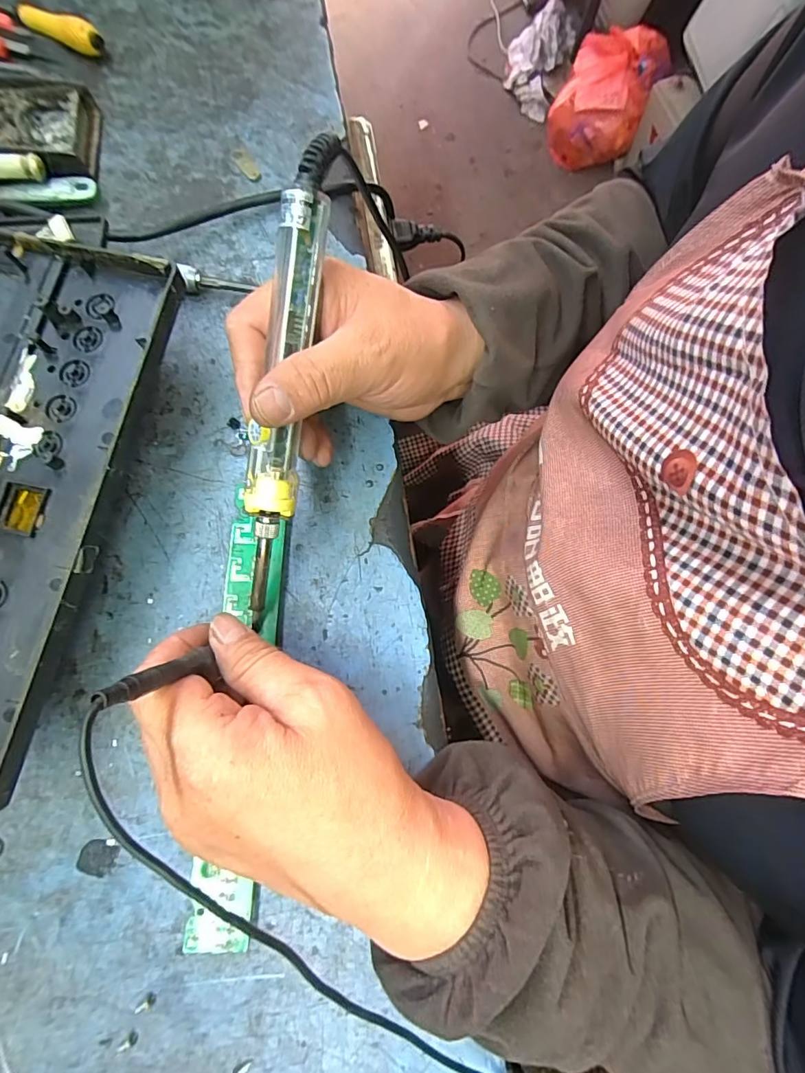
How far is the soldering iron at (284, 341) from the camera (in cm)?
24.0
